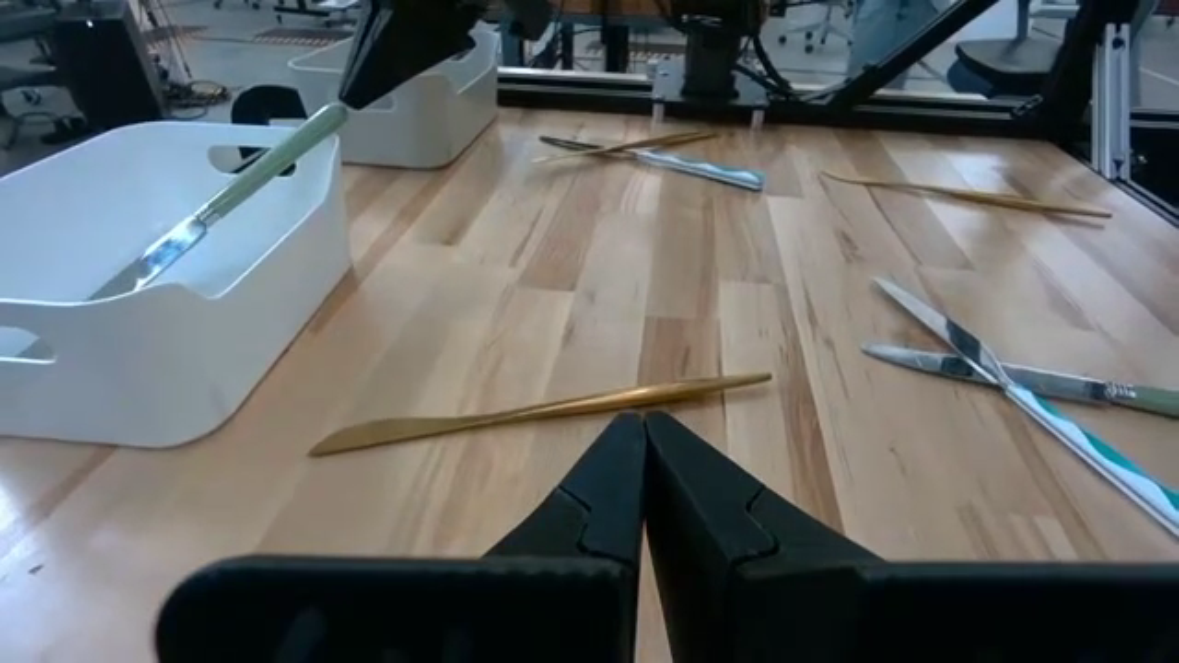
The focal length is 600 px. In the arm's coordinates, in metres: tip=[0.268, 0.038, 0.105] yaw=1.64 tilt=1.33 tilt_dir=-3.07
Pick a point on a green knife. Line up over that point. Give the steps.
Green knife: at (1058, 385)
Going straight down, the gripper lands: below the image
Error right in the image ≈ 0.230 m
Error up in the image ≈ 0.159 m
Image right, in the arm's axes = (cos(yaw), sin(yaw)) = (cos(1.64), sin(1.64)) = (-0.069, 0.998)
Image up, in the arm's axes = (-sin(yaw), cos(yaw)) = (-0.998, -0.069)
Move = error right · image right + error up · image up = 0.230 · (-0.069, 0.998) + 0.159 · (-0.998, -0.069) = (-0.175, 0.219) m
Goal = tip + move = (0.268, 0.038) + (-0.175, 0.219) = (0.093, 0.257) m
Distance to move = √((-0.175)² + 0.219²) = 0.280 m
Lined up before moving (within 0.02 m)? 0.280 ≥ 0.02, so no
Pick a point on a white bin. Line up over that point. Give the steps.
White bin: at (166, 350)
Going straight down, the gripper lands: below the image
Error right in the image ≈ -0.181 m
Error up in the image ≈ 0.112 m
Image right, in the arm's axes = (cos(yaw), sin(yaw)) = (cos(1.64), sin(1.64)) = (-0.069, 0.998)
Image up, in the arm's axes = (-sin(yaw), cos(yaw)) = (-0.998, -0.069)
Move = error right · image right + error up · image up = -0.181 · (-0.069, 0.998) + 0.112 · (-0.998, -0.069) = (-0.099, -0.188) m
Goal = tip + move = (0.268, 0.038) + (-0.099, -0.188) = (0.169, -0.150) m
Distance to move = √((-0.099)² + (-0.188)²) = 0.212 m
Lined up before moving (within 0.02 m)? 0.212 ≥ 0.02, so no
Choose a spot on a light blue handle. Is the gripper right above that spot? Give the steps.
Light blue handle: at (743, 177)
Going straight down, the gripper lands: below the image
Error right in the image ≈ 0.116 m
Error up in the image ≈ 0.417 m
Image right, in the arm's axes = (cos(yaw), sin(yaw)) = (cos(1.64), sin(1.64)) = (-0.069, 0.998)
Image up, in the arm's axes = (-sin(yaw), cos(yaw)) = (-0.998, -0.069)
Move = error right · image right + error up · image up = 0.116 · (-0.069, 0.998) + 0.417 · (-0.998, -0.069) = (-0.424, 0.087) m
Goal = tip + move = (0.268, 0.038) + (-0.424, 0.087) = (-0.156, 0.125) m
Distance to move = √((-0.424)² + 0.087²) = 0.433 m
Lined up (within 0.02 m)? 0.433 ≥ 0.02, so no
